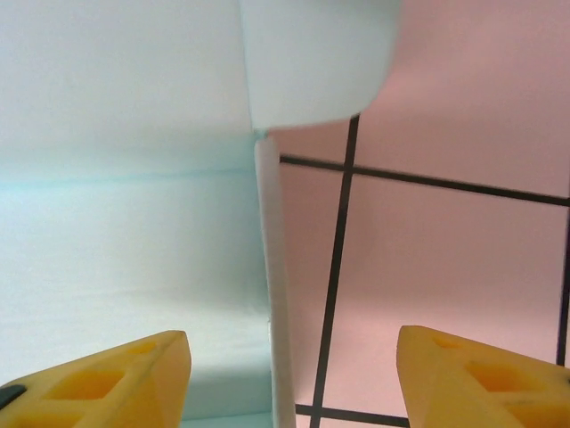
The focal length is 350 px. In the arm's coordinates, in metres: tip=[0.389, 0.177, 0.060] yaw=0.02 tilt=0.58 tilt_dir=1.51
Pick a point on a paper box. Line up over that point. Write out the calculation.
Paper box: at (141, 209)
Going straight down, the gripper lands at: (285, 317)
Error right in the picture: about -0.059 m
Error up in the picture: about 0.044 m
Picture right, in the arm's axes = (cos(yaw), sin(yaw)) = (cos(0.02), sin(0.02)) = (1.000, 0.020)
Picture up, in the arm's axes = (-sin(yaw), cos(yaw)) = (-0.020, 1.000)
Move = error right * picture right + error up * picture up = -0.059 * (1.000, 0.020) + 0.044 * (-0.020, 1.000) = (-0.060, 0.043) m
Target = tip + move = (0.389, 0.177) + (-0.060, 0.043) = (0.329, 0.220) m
Length of the move = sqrt((-0.060)^2 + 0.043^2) = 0.074 m
Already lined up (within 0.02 m)? 0.074 >= 0.02, so no
